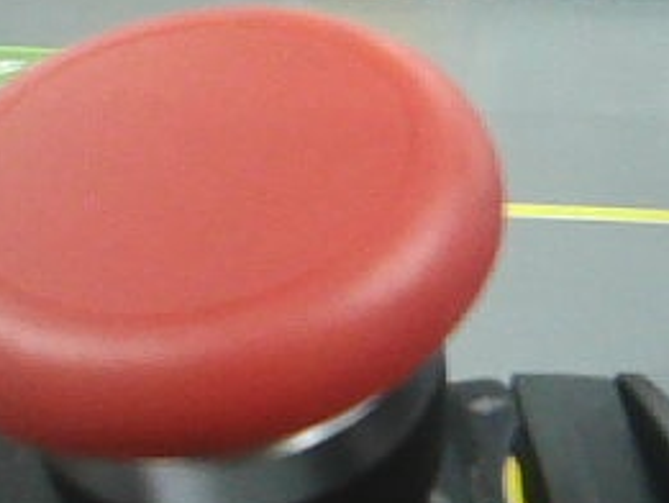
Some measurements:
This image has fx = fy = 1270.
<question>What's the distance to the surface at [124, 96] from the camera position? Answer in centimeters. Tell me briefly.</question>
<answer>It's roughly 8.5 centimetres from the lens.</answer>
<question>What's the distance to the surface at [372, 83] from the camera position? Answer in centimeters. Tell me briefly.</question>
<answer>It's roughly 8.4 centimetres from the lens.</answer>
<question>What's the distance to the surface at [390, 468] from the camera position? Answer in centimeters. Tell me briefly.</question>
<answer>It's roughly 8.6 centimetres from the lens.</answer>
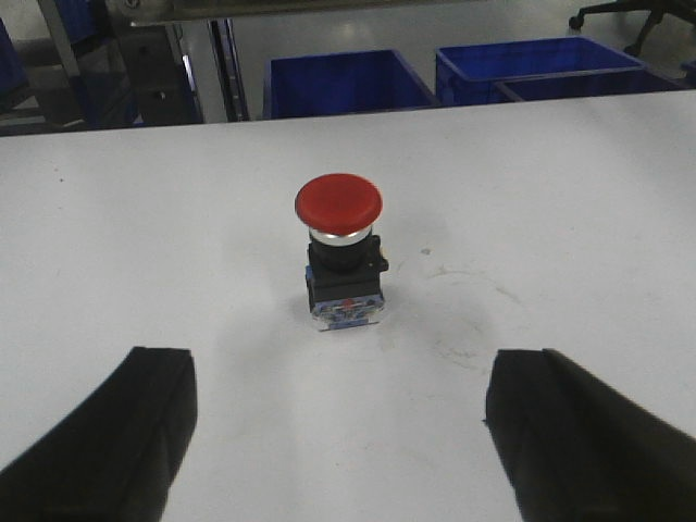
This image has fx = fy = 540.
<question>What's the distance to the surface at [352, 179] from the camera position? Answer in centimeters. Tell me briefly.</question>
<answer>It's roughly 22.8 centimetres from the lens.</answer>
<question>What's the distance to the surface at [474, 224] from the camera position? Answer in centimeters. Tell me briefly.</question>
<answer>It's roughly 32.0 centimetres from the lens.</answer>
<question>What's the distance to the surface at [183, 196] from the camera position? Answer in centimeters. Tell me briefly.</question>
<answer>It's roughly 35.0 centimetres from the lens.</answer>
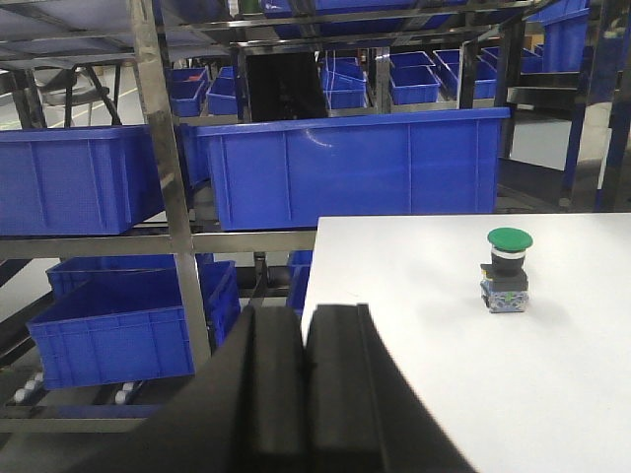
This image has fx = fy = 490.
<question>What's the distance to the surface at [591, 43] from the camera position? Answer in centimeters. Tell me briefly.</question>
<answer>It's roughly 67.9 centimetres from the lens.</answer>
<question>What's the distance to the surface at [233, 453] from the camera position? Answer in centimeters. Tell me briefly.</question>
<answer>It's roughly 6.5 centimetres from the lens.</answer>
<question>What's the distance to the surface at [506, 88] from the camera position? Answer in centimeters. Tell me briefly.</question>
<answer>It's roughly 123.7 centimetres from the lens.</answer>
